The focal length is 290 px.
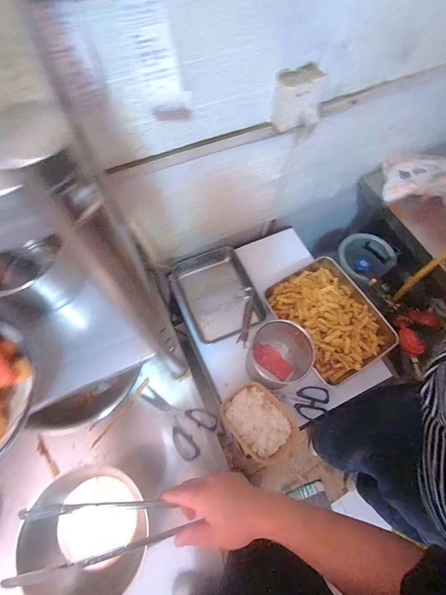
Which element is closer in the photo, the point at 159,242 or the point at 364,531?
the point at 364,531

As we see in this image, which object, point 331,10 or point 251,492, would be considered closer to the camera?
point 251,492

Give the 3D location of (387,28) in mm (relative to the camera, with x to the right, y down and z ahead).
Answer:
(307, -500, 545)

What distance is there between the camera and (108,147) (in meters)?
0.445

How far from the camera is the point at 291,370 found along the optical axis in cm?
74.7

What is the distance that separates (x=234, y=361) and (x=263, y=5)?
67.3 centimetres

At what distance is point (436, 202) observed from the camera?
857 millimetres

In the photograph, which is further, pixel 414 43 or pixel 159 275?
pixel 159 275

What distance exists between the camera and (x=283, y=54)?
50.0cm

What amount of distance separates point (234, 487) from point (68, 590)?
256 mm

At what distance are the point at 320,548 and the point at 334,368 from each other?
0.446 m

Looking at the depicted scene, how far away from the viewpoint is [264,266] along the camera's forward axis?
2.776 feet

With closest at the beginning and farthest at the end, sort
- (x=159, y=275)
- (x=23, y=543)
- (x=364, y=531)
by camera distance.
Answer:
1. (x=364, y=531)
2. (x=23, y=543)
3. (x=159, y=275)

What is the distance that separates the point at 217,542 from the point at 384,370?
24.06 inches

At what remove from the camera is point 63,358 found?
509mm

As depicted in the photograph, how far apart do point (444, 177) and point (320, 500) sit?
127.6cm

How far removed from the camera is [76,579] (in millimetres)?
398

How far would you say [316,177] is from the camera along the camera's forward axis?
0.915 m

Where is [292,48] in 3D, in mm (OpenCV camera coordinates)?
(120, -425, 501)

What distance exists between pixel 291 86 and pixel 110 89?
31.7 centimetres

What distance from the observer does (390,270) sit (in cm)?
98.0

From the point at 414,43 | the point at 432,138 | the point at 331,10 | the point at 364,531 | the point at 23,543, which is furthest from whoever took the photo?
the point at 432,138

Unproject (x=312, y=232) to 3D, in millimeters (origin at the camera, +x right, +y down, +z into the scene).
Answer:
(338, -243, 1103)
